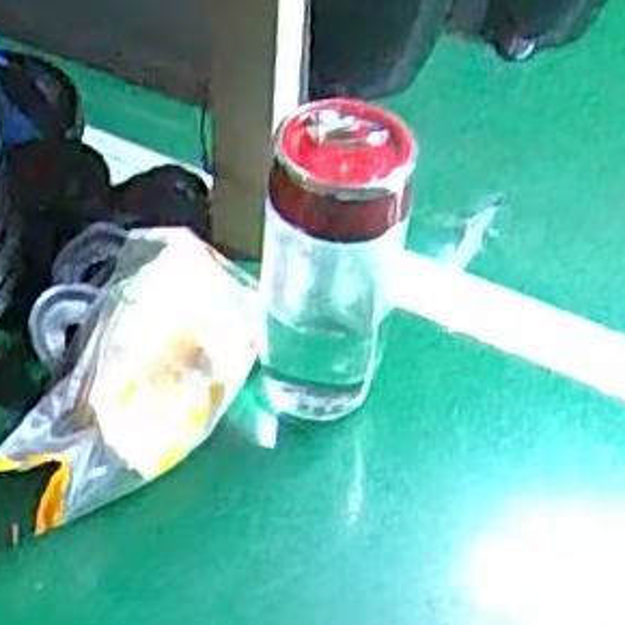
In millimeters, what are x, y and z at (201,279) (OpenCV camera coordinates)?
(-63, -19, 681)

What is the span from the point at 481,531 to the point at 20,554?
0.238 meters

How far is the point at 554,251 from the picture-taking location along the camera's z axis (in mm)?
823

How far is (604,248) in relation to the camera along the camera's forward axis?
0.833 meters

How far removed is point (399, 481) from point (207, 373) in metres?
0.118

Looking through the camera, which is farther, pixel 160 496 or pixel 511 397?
pixel 511 397

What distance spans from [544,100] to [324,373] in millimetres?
369

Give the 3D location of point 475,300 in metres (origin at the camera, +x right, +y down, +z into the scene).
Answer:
(0.101, -0.007, 0.762)

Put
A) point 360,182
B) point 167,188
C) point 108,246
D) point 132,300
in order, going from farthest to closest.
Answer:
point 167,188, point 108,246, point 132,300, point 360,182

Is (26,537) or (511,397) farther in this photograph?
(511,397)

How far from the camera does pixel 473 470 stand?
656 mm

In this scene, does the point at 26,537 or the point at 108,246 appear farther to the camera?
the point at 108,246

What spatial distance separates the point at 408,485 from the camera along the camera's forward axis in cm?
64.5

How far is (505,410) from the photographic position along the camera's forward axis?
2.235ft

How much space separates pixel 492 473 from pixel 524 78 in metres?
0.390

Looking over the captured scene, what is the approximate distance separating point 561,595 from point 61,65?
0.472m

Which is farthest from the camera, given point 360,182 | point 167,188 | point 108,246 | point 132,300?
point 167,188

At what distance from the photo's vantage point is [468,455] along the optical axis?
661 millimetres

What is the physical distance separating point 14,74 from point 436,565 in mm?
419

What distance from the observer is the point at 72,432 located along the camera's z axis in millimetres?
589

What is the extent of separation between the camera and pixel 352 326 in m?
0.639

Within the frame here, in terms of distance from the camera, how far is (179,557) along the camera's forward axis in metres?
0.603

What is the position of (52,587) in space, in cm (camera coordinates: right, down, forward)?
(-12.9, 13.6, 58.9)
